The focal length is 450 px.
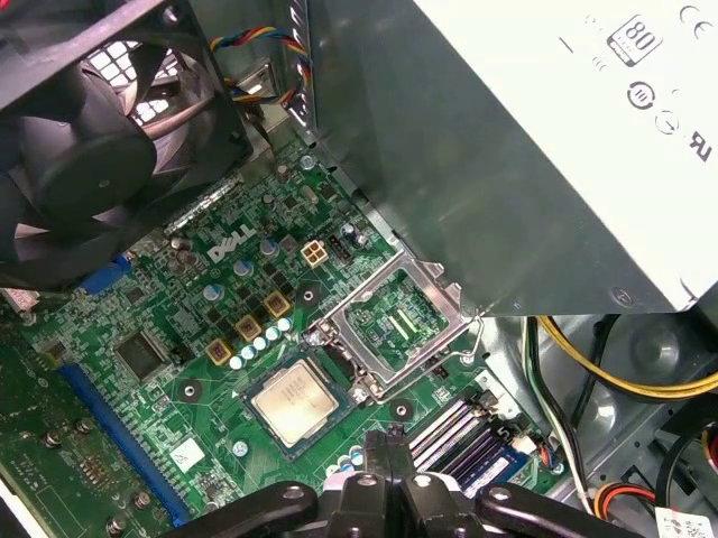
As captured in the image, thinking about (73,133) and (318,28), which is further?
(318,28)

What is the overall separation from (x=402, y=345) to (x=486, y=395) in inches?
1.88

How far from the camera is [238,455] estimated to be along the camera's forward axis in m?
0.217

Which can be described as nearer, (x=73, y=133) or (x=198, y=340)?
(x=73, y=133)

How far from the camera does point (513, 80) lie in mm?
96

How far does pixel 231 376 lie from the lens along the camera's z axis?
0.223 m

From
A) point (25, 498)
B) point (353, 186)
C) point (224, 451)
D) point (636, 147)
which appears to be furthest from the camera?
point (353, 186)

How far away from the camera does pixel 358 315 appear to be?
230 millimetres

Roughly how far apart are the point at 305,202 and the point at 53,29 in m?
0.150

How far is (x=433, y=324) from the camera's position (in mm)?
232

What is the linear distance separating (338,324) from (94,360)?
0.122 meters

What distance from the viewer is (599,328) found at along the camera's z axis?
9.75 inches

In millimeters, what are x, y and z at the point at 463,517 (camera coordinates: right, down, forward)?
(22, 50, 91)

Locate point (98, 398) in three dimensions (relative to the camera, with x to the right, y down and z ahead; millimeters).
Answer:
(-126, 60, 212)

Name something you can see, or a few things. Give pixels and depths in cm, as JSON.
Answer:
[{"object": "black fan", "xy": [79, 147], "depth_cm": 11.6}, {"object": "white label", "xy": [539, 135], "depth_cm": 9.5}, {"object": "cpu", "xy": [301, 405], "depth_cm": 21.7}, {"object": "green motherboard", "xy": [181, 291], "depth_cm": 22.5}]

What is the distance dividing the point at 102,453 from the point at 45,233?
0.100m

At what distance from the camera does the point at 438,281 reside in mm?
210

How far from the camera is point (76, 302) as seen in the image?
0.722 ft
